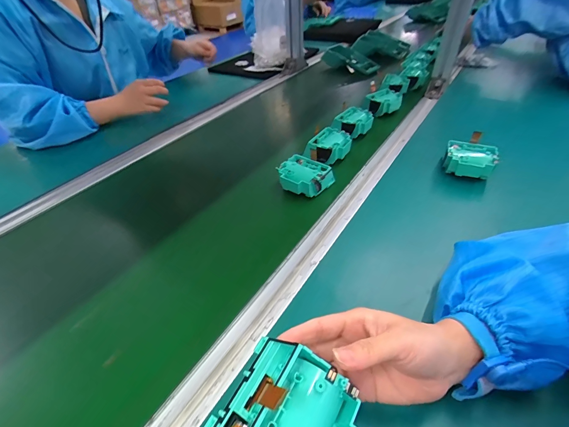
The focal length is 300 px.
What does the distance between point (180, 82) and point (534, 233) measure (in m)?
1.036

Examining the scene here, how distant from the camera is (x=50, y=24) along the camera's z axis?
682 millimetres

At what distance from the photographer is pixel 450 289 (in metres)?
0.293

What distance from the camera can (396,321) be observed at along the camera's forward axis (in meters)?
0.229

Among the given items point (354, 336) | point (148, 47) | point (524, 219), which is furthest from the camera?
point (148, 47)

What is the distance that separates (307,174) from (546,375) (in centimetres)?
35.5

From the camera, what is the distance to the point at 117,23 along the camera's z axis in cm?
84.5

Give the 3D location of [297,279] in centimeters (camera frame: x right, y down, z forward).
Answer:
(1.6, 8.1, 37.5)

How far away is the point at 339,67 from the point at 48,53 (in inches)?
31.47

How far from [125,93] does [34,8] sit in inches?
9.52

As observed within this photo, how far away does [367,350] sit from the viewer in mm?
203

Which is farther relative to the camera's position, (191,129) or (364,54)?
(364,54)

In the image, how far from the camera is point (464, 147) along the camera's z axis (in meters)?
0.511

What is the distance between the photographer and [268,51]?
3.323 ft

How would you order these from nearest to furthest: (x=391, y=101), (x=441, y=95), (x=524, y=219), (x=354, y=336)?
(x=354, y=336) → (x=391, y=101) → (x=441, y=95) → (x=524, y=219)

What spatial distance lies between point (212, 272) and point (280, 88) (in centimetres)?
63.8

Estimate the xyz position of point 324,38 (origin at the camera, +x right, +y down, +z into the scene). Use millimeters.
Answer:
(179, -786, 1360)

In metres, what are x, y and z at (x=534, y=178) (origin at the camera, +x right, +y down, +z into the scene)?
(0.664, -0.092, 0.808)

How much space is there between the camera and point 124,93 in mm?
715

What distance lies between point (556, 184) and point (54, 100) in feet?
4.081

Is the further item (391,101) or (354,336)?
(391,101)

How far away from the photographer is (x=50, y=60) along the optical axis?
685mm
